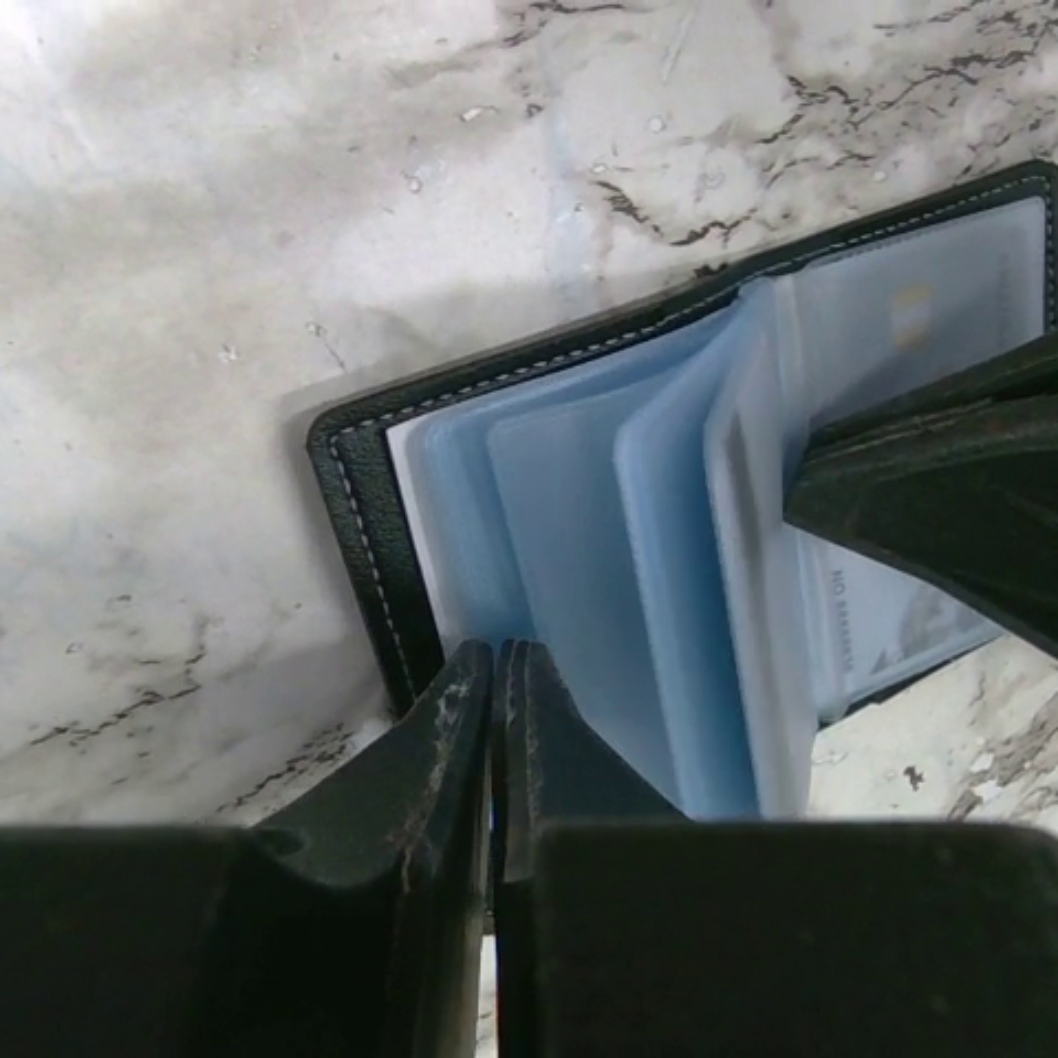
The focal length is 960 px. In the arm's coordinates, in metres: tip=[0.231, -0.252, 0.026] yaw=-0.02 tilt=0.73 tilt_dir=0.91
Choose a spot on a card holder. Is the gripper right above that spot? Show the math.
Card holder: at (558, 474)
Going straight down, the gripper lands at: (468, 630)
Gap right in the picture: about 0.011 m
Gap up in the picture: about 0.028 m
Picture right, in the arm's axes = (cos(yaw), sin(yaw)) = (cos(-0.02), sin(-0.02)) = (1.000, -0.020)
Picture up, in the arm's axes = (-sin(yaw), cos(yaw)) = (0.020, 1.000)
Move = gap right * picture right + gap up * picture up = 0.011 * (1.000, -0.020) + 0.028 * (0.020, 1.000) = (0.012, 0.028) m
Goal = tip + move = (0.231, -0.252) + (0.012, 0.028) = (0.243, -0.224) m
Distance to move = sqrt(0.012^2 + 0.028^2) = 0.030 m
Lined up (within 0.02 m)? 0.030 >= 0.02, so no
